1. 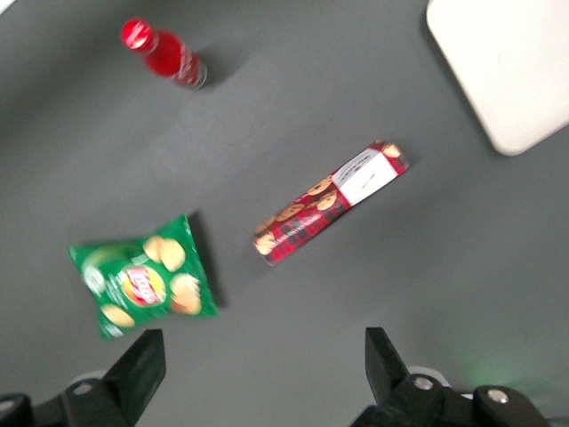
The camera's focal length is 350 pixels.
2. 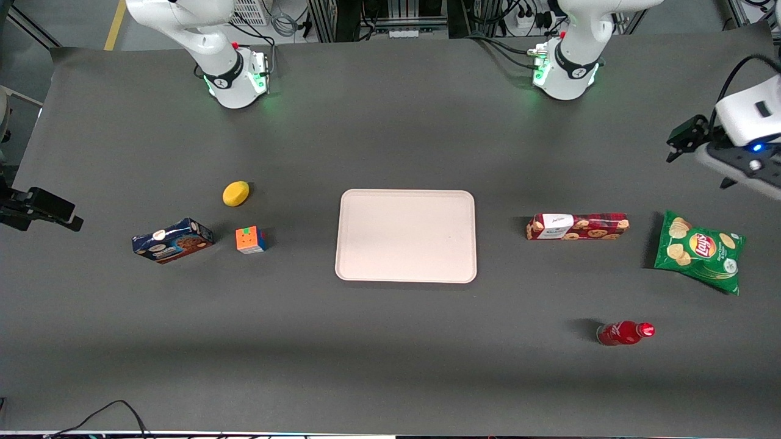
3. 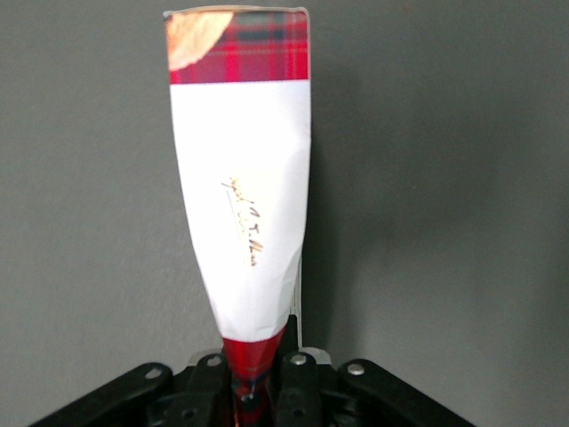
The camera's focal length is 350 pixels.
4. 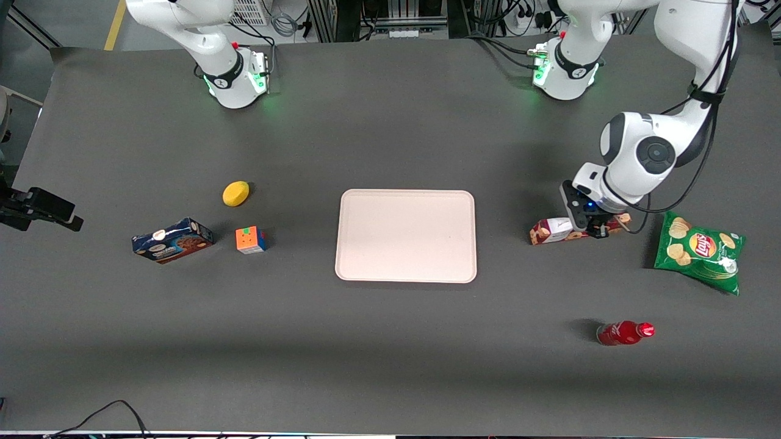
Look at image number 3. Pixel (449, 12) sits 16 centimeters from the camera.
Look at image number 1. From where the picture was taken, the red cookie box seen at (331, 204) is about 53 centimeters away.
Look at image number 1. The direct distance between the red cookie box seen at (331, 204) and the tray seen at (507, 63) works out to 33 centimeters.
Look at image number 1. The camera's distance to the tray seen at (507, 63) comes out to 51 centimeters.
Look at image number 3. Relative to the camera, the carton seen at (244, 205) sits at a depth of 10 centimeters.
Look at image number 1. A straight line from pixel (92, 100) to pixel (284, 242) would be 37 centimeters long.
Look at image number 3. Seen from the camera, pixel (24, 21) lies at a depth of 17 centimeters.
